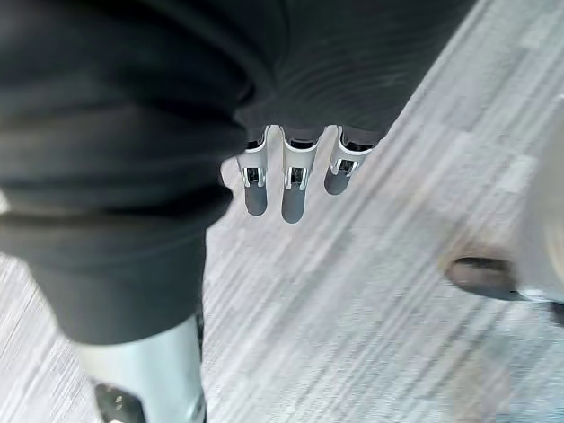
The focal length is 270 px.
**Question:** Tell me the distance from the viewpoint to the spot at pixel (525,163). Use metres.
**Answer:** The camera sees the spot at pixel (525,163) at a depth of 0.489 metres.

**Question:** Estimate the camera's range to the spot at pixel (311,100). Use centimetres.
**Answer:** In camera coordinates, the spot at pixel (311,100) has a depth of 7.3 centimetres.

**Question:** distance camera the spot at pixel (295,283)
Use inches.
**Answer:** From where the picture was taken, the spot at pixel (295,283) is about 24.4 inches away.

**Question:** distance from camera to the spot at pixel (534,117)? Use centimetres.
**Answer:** The distance between the lens and the spot at pixel (534,117) is 49.5 centimetres.

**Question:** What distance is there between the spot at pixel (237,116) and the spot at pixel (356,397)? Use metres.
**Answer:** The actual distance between the spot at pixel (237,116) and the spot at pixel (356,397) is close to 0.629 metres.

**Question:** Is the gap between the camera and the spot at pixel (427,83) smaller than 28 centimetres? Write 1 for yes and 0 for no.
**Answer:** 0

